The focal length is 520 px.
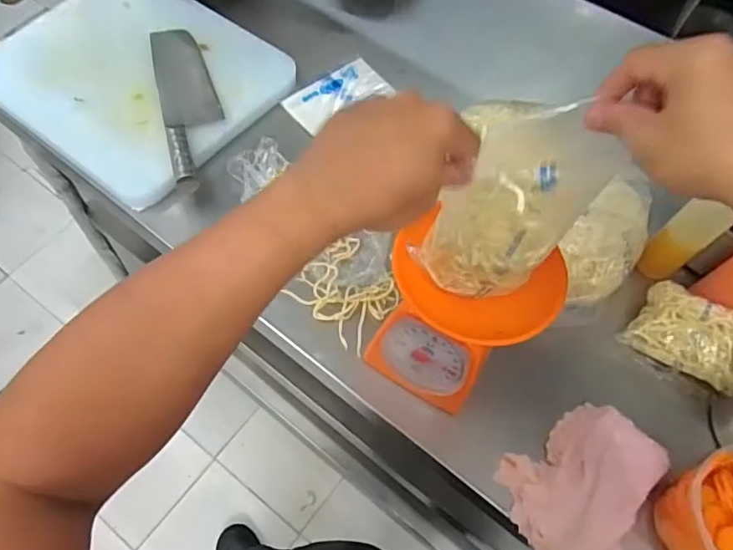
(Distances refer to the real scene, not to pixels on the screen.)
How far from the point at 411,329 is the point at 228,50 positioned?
0.552 m

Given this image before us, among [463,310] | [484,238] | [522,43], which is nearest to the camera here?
[484,238]

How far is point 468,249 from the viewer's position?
0.442 metres

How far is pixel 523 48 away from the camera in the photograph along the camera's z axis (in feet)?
3.187

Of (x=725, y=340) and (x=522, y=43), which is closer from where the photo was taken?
(x=725, y=340)

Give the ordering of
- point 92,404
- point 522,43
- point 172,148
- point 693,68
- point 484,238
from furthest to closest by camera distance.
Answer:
point 522,43 > point 172,148 > point 484,238 > point 693,68 > point 92,404

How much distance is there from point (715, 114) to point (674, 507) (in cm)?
40.1

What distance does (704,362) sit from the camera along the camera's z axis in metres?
0.624

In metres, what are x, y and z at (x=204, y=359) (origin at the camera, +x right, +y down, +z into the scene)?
(-0.090, 0.047, 0.276)

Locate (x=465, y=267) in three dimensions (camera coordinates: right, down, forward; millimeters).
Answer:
(81, -4, 458)

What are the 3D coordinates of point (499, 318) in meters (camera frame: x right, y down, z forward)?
(0.118, 0.042, 0.491)

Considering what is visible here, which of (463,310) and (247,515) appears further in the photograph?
(247,515)

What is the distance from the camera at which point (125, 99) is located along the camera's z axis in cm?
76.5

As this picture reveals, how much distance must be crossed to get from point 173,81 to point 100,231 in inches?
20.50

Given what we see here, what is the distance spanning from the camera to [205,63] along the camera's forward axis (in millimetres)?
812

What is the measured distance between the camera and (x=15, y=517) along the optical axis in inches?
7.96

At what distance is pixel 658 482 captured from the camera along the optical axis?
1.893 feet

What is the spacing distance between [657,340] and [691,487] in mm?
182

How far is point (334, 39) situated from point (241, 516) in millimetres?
1143

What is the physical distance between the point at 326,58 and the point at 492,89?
0.301 meters

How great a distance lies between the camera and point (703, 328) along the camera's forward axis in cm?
63.3

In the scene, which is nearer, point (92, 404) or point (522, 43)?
point (92, 404)

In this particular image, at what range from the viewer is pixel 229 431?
54.58 inches
